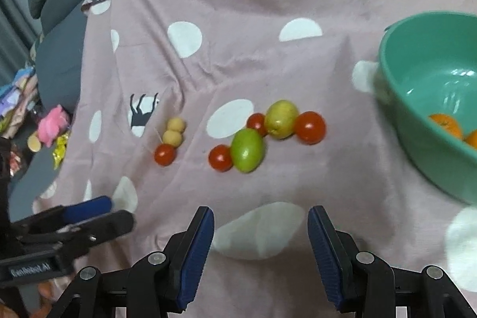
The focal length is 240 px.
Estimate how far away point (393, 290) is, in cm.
5.3
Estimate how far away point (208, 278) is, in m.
0.169
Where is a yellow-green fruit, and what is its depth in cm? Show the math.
Pixel: (280, 117)
Opposite edges: (275, 137), (286, 100)
Span in the image = √((286 - 275)² + (137 - 100)²) = 39 px
Real span ≈ 4.1 cm
Distance = focal length × real span / span in the image = 240 × 4.1 / 39 = 25.2 cm
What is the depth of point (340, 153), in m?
0.205
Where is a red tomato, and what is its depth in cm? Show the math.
Pixel: (309, 124)
Opposite edges: (298, 115), (322, 139)
Span in the image = √((322 - 298)² + (139 - 115)²) = 34 px
Real span ≈ 3.2 cm
Distance = focal length × real span / span in the image = 240 × 3.2 / 34 = 22.6 cm
